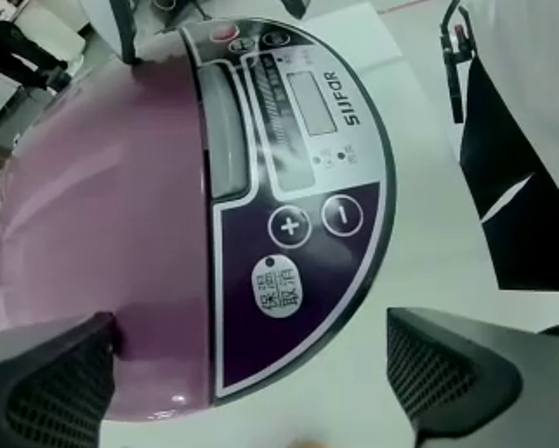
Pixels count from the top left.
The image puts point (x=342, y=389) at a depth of 26.7 cm.
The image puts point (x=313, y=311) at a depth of 9.1 cm.
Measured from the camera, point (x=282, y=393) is 28.3 cm away.
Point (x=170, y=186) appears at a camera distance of 10.0 cm.
